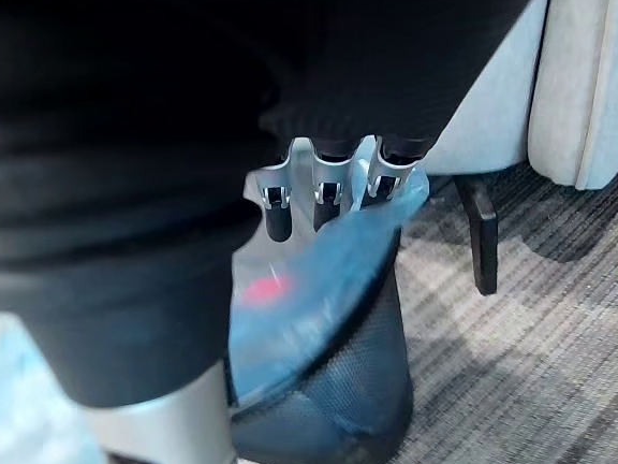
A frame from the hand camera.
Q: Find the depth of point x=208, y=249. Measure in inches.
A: About 2.4 inches
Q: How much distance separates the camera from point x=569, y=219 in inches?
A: About 16.1 inches
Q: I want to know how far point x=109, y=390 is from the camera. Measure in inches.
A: About 2.4 inches
